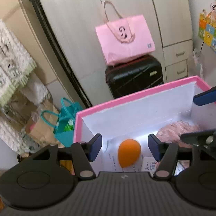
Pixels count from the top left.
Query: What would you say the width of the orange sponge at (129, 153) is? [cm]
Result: 4.1 centimeters.
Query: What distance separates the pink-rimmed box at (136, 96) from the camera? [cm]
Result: 19.2 centimeters.
